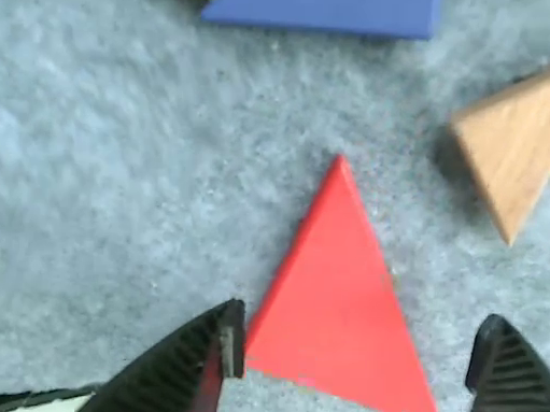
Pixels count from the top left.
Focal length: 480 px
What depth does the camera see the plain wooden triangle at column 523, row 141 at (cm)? 10.5
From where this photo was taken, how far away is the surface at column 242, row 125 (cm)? 11.6
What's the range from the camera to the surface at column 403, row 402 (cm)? 15.2
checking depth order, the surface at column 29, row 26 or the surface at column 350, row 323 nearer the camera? surface at column 29, row 26
